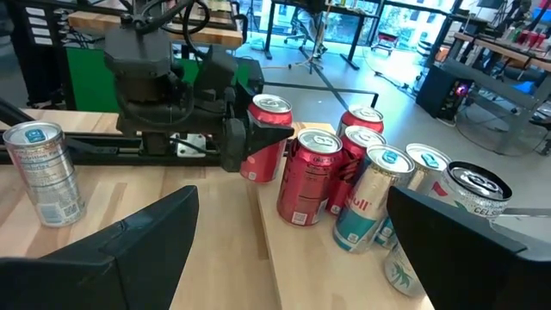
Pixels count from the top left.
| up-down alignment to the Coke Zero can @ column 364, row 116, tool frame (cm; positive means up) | -3.8 |
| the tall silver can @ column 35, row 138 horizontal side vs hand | left |
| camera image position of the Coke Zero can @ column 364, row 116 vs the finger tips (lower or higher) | higher |
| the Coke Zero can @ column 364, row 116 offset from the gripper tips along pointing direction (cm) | 30.1 |
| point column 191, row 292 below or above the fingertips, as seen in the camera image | below |
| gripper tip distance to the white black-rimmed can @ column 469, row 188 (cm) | 20.3 |
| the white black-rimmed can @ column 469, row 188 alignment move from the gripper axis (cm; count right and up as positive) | [15.7, -5.6] |
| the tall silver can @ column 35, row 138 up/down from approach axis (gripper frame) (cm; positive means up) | -3.8 |
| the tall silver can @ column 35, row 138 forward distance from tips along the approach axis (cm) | 19.7 |
